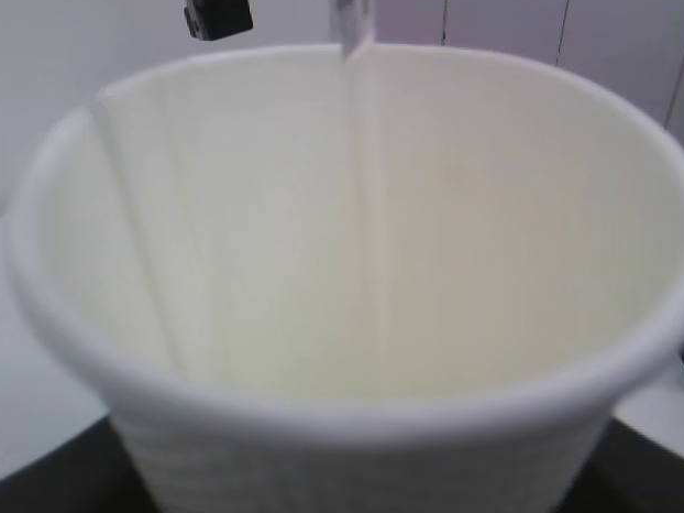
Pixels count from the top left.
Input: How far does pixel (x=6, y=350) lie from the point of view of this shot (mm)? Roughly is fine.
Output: 366 mm.
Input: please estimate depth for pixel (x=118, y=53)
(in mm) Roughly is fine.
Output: 642 mm.
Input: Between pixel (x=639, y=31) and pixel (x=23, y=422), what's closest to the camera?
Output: Pixel (x=23, y=422).
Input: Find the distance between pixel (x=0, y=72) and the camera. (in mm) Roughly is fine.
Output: 557 mm.
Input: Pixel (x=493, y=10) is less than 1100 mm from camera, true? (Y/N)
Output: N.
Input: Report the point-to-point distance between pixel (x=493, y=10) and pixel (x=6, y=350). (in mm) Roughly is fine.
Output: 1996 mm.
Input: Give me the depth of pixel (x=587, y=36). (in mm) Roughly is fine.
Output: 2024 mm.
